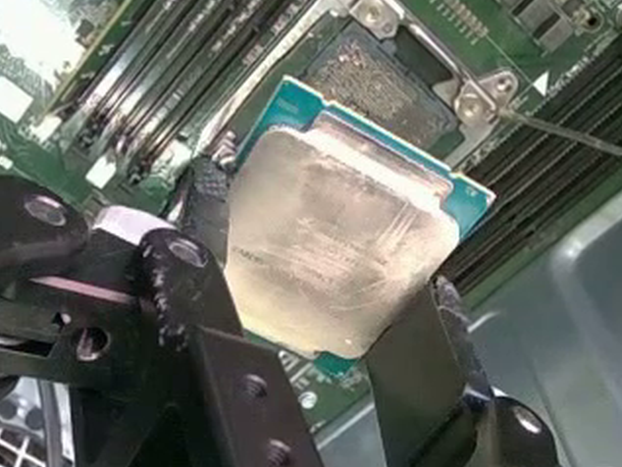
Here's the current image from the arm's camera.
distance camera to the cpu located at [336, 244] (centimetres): 14.5
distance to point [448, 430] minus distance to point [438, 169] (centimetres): -2.2
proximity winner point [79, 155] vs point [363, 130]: point [363, 130]
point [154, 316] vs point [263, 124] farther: point [263, 124]
